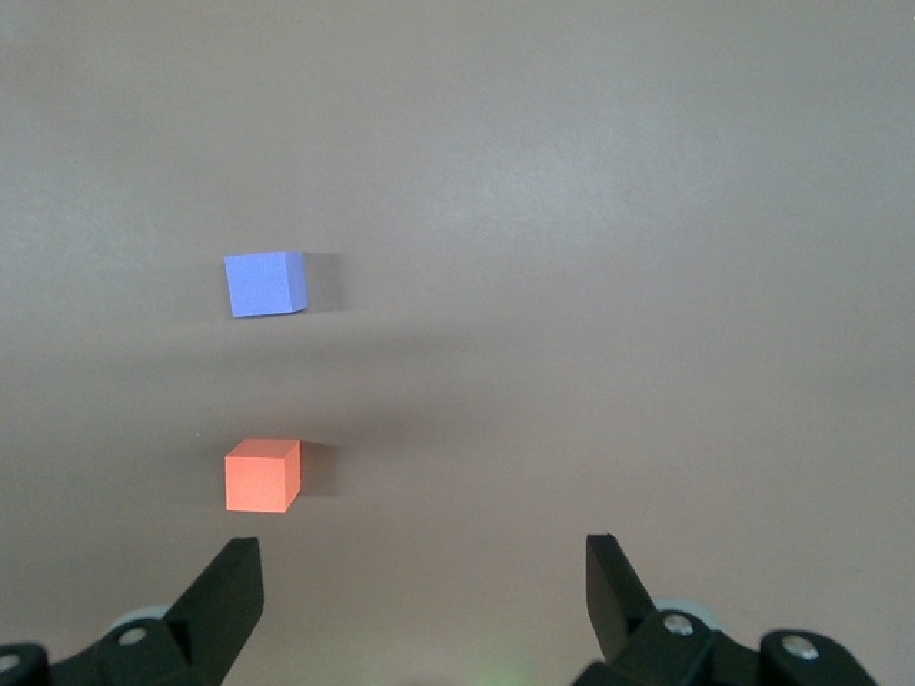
What is the two-direction offset between the gripper axis and the blue block?
Answer:
Left 6.9in and up 3.1in
